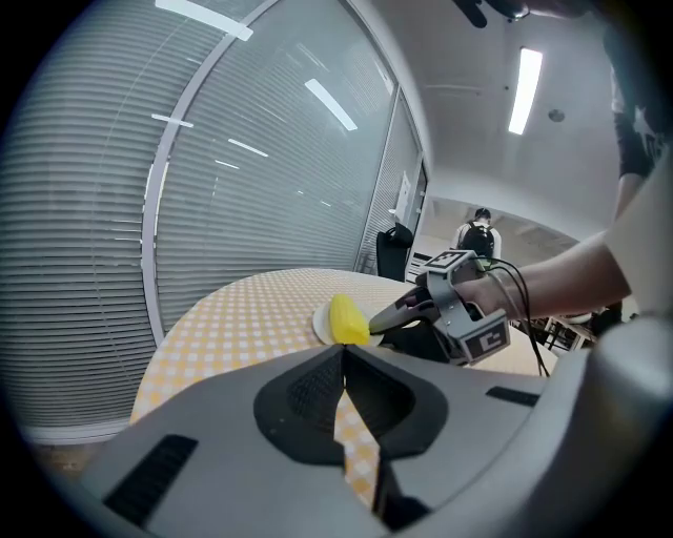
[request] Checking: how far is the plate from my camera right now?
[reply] About 10.2 inches from the camera.
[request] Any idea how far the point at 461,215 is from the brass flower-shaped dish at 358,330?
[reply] I can't tell, because I don't see any brass flower-shaped dish.
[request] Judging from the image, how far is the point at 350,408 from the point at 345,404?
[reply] Roughly 0.4 inches.
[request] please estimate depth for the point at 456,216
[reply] I'd estimate 102.4 inches.
